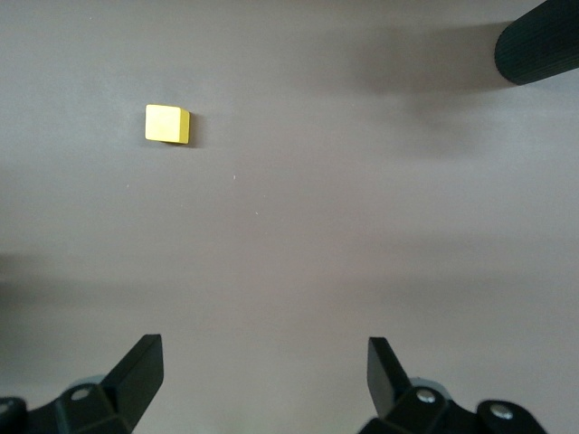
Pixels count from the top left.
**Width of the yellow block please. Report lengths in m. A rough figure will do.**
0.06m, roughly.

